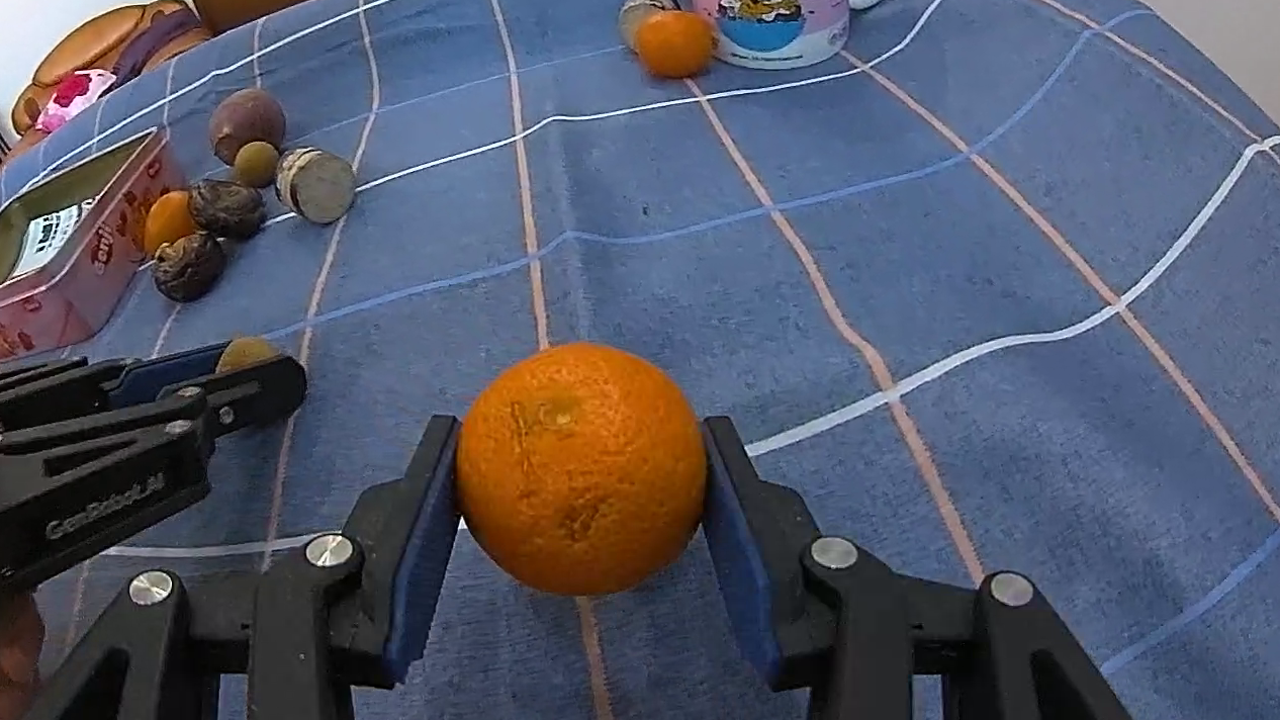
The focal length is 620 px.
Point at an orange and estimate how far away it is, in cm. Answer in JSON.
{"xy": [581, 470], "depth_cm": 9.2}
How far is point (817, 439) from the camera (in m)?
0.14
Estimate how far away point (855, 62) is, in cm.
28.4
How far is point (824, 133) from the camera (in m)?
0.24
